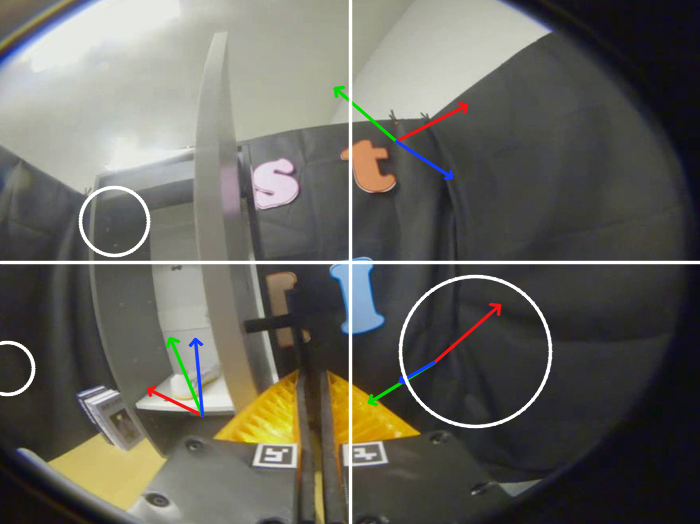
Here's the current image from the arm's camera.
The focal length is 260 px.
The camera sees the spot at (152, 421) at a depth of 0.142 metres.
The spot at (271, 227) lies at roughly 0.362 metres from the camera.
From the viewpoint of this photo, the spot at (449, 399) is 0.373 metres away.
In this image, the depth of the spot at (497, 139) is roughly 0.284 metres.
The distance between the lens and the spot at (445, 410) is 0.372 metres.
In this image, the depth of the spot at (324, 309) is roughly 0.359 metres.
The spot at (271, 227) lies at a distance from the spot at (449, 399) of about 0.444 metres.
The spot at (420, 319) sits 0.374 metres from the camera.
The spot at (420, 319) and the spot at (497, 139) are 0.324 metres apart.
